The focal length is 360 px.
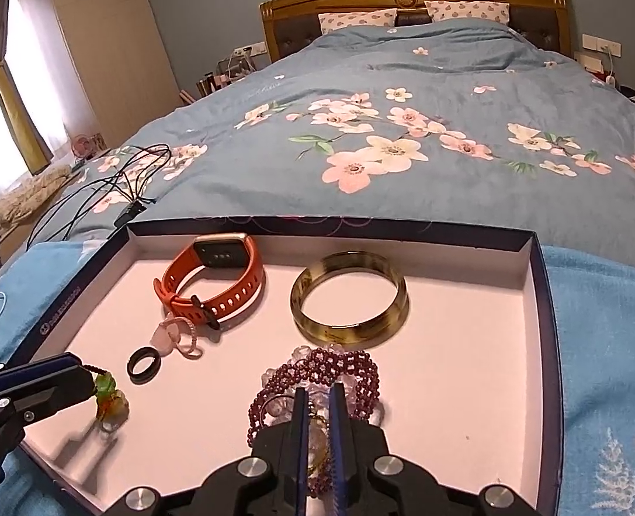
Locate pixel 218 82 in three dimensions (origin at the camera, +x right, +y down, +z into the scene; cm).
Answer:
(-66.9, -123.5, 220.6)

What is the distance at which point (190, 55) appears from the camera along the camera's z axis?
7.750 feet

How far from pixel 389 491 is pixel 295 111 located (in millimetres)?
655

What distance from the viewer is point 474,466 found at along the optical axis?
0.364 ft

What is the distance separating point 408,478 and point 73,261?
0.377 metres

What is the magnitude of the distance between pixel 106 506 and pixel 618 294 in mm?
292

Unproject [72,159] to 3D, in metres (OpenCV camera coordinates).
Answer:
(-1.716, -0.771, 2.057)

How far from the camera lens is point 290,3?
72.57 inches

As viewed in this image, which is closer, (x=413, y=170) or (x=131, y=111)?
(x=413, y=170)

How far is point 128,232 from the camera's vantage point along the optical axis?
27.6 centimetres

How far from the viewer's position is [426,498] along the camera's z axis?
0.199ft

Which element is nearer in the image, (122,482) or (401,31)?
(122,482)

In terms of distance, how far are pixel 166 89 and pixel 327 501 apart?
3046mm

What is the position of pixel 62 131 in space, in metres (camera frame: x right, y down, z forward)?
(-1.863, -1.022, 2.053)

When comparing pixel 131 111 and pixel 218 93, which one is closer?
pixel 218 93

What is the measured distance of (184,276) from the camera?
0.771 feet

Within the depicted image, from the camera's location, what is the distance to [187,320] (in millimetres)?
184

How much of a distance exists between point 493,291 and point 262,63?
8.231 ft

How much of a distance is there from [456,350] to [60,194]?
236.9 centimetres

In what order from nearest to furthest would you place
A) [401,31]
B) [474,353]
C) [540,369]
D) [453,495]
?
1. [453,495]
2. [540,369]
3. [474,353]
4. [401,31]

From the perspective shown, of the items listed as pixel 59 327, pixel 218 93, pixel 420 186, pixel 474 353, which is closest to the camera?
pixel 474 353

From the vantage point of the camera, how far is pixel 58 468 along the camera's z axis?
136 millimetres

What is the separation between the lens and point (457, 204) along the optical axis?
36.7 cm
